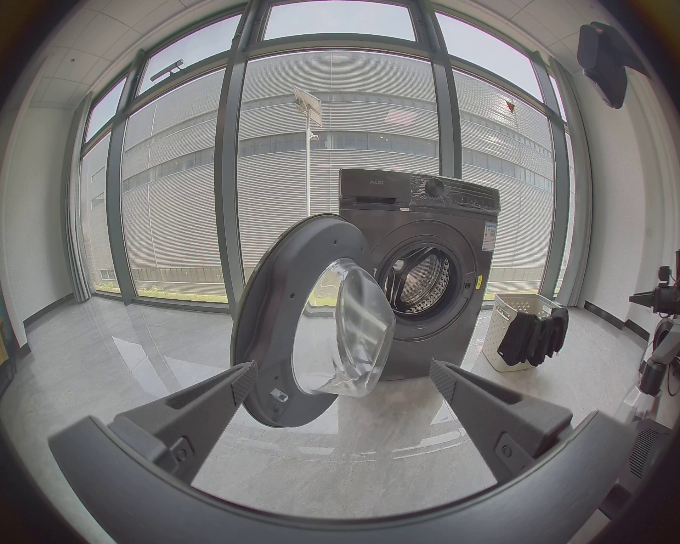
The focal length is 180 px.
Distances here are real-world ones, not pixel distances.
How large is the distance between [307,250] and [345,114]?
3.989 ft

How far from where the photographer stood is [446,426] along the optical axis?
1.605 ft

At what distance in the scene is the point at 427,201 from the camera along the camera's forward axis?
0.51m

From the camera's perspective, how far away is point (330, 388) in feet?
0.89

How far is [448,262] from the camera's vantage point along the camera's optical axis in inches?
23.25

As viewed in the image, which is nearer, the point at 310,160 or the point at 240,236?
the point at 310,160

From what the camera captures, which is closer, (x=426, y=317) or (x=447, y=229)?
(x=447, y=229)

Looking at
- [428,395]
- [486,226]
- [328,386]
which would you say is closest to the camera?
[328,386]

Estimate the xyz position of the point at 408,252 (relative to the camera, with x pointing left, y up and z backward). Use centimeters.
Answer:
(-22.2, 6.1, -57.5)

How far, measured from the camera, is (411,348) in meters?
0.67

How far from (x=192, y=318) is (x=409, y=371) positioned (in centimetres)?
152.3

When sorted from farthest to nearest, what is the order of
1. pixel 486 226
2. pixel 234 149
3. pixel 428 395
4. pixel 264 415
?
1. pixel 234 149
2. pixel 428 395
3. pixel 486 226
4. pixel 264 415

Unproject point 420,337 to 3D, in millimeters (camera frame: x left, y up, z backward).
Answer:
(-314, -258, -661)

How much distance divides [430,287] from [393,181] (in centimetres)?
39.7

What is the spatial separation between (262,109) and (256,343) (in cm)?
146.3

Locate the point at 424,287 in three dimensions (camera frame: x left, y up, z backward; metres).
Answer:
(-0.314, -0.059, -0.643)

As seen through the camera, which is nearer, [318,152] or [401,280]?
[401,280]

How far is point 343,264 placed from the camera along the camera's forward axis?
33.2 cm

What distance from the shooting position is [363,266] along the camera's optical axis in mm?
452

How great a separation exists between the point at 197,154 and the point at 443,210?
161.5 centimetres

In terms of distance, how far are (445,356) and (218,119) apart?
1.82 metres

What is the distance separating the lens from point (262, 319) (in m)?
0.22

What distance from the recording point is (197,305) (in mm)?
1298
